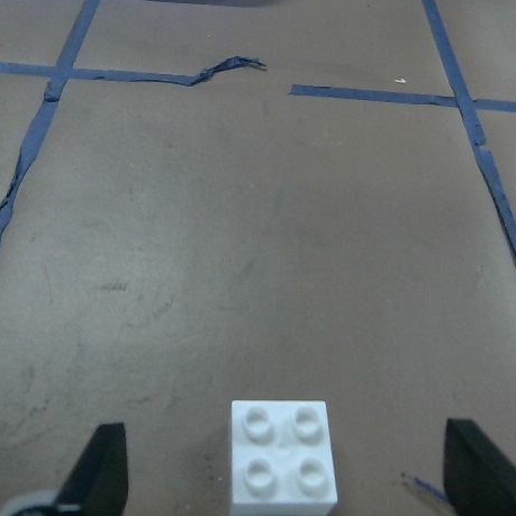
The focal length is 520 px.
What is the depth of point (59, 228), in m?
0.237
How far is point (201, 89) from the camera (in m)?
0.306
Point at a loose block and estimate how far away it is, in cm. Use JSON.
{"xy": [284, 451], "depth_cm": 16.4}
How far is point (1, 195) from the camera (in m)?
0.246
